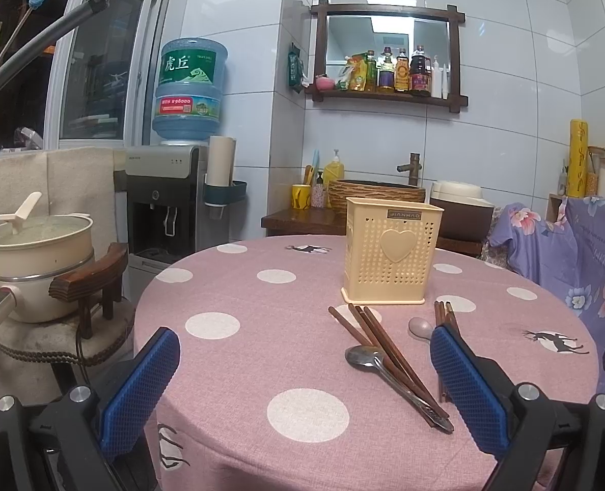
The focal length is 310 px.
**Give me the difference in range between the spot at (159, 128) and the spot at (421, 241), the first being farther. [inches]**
21.6

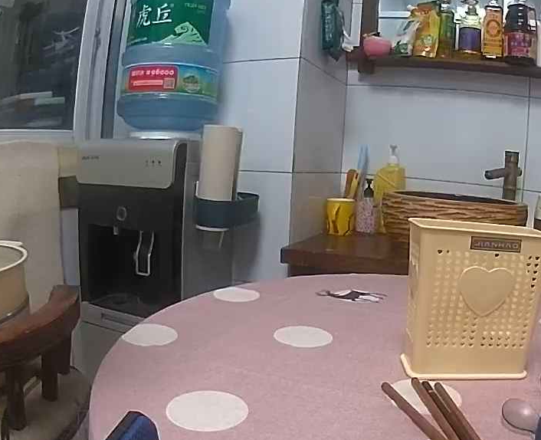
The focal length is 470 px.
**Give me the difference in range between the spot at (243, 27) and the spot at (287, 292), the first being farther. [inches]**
18.8

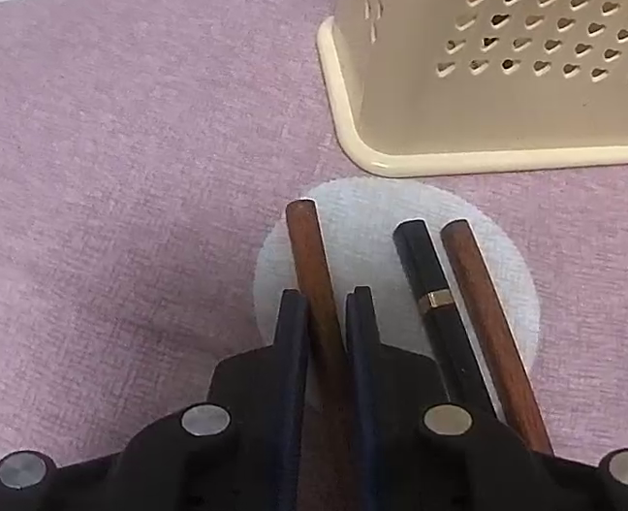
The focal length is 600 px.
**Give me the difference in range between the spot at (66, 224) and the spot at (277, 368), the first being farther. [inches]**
1.6

